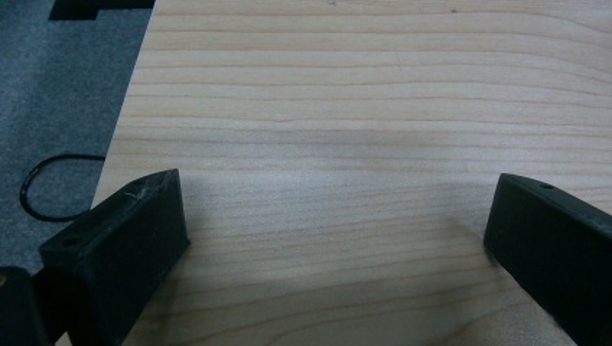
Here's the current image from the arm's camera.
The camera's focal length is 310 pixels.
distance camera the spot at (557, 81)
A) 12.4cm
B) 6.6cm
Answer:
A
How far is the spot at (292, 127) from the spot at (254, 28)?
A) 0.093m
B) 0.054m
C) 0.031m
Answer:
B
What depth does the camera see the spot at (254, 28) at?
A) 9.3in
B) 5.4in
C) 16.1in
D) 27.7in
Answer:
B
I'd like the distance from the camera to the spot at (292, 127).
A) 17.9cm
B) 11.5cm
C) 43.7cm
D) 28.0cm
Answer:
B
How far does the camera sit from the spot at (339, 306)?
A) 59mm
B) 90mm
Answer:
B
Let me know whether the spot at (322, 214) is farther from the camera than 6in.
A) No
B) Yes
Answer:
A
